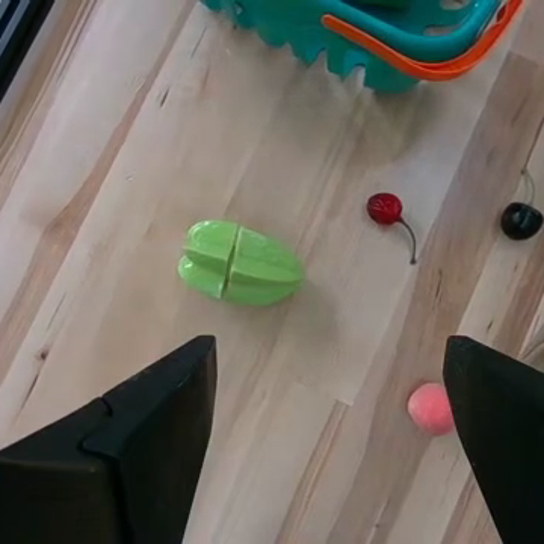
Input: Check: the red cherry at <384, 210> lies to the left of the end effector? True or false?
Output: false
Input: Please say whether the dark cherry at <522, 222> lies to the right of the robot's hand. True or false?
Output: true
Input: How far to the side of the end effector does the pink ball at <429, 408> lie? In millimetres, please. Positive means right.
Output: 72
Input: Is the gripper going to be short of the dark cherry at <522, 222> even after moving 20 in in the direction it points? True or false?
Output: false
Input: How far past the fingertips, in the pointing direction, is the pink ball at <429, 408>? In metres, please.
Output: 0.161
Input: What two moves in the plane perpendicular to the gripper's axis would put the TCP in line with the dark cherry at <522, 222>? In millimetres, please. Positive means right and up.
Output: (137, -21)
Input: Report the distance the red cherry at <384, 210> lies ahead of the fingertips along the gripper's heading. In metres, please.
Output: 0.224
